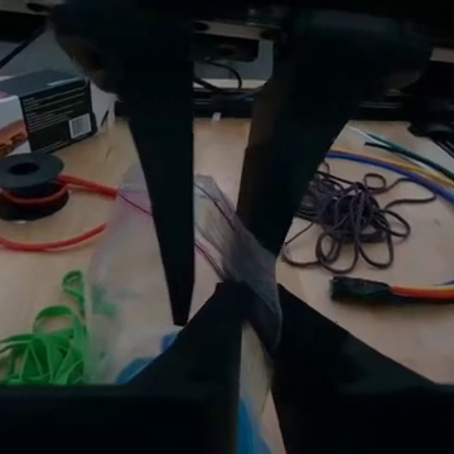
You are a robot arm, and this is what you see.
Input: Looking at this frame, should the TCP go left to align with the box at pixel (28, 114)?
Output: Yep.
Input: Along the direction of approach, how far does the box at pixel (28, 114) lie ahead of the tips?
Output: 33.7 centimetres.
